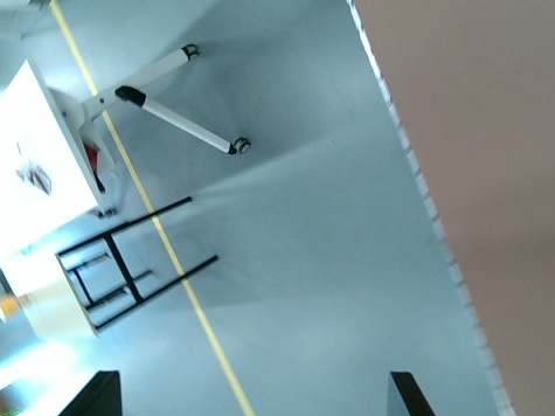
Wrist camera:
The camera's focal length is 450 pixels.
[request] How far does the spot at pixel x=427, y=300 lie from the point of view of this shot?
[reply] About 1.57 m.
[request] In the actual world, the spot at pixel x=244, y=20 is how far from the spot at pixel x=355, y=172?
[reply] About 0.67 m.
[request] the spot at pixel x=244, y=20 or the spot at pixel x=483, y=317 nearer to camera
[reply] The spot at pixel x=483, y=317.
[request] How far into the scene is the spot at pixel x=355, y=172, counting from the camera?
[reply] About 1.56 m.
[request] Work out how far the spot at pixel x=309, y=116 is from the camera's viewpoint.
[reply] About 1.59 m.
[request] Please report the distance between the lens and the spot at pixel x=411, y=260.
[reply] About 1.55 m.
[request] For the log: distance between the spot at pixel x=309, y=116 and the spot at pixel x=427, y=300?
[reply] About 0.77 m.
